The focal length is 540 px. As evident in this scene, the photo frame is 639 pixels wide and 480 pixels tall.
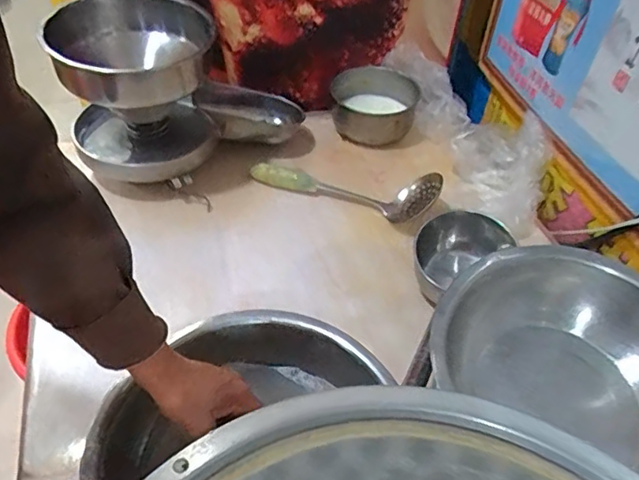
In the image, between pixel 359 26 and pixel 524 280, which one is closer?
pixel 524 280

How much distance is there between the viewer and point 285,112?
1.047 m

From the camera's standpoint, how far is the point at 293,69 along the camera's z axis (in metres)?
1.117

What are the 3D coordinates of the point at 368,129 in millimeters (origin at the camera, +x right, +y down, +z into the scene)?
(96, -217, 1079)

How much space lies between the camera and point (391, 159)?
1062 millimetres

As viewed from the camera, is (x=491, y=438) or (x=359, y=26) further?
(x=359, y=26)

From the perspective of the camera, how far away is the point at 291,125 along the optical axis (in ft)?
3.394

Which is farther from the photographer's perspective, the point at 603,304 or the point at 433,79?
the point at 433,79

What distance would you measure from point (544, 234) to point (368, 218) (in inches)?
11.97

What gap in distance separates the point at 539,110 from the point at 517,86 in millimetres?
82

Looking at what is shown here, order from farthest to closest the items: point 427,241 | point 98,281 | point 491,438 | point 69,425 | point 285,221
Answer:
point 285,221 → point 427,241 → point 69,425 → point 98,281 → point 491,438

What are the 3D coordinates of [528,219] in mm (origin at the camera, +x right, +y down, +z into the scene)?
(357, -36, 935)

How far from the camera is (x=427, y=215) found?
0.892m

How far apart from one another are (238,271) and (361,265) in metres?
0.192

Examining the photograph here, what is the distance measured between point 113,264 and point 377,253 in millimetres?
492

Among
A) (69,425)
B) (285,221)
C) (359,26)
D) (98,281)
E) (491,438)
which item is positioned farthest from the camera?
(359,26)

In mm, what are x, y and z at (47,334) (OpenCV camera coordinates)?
(-355, 123, 704)

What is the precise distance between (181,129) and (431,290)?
576 millimetres

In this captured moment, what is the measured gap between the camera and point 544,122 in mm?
957

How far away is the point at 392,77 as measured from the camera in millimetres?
1120

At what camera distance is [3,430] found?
1207 mm

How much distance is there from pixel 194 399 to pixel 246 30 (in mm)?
768

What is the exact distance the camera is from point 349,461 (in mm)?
206
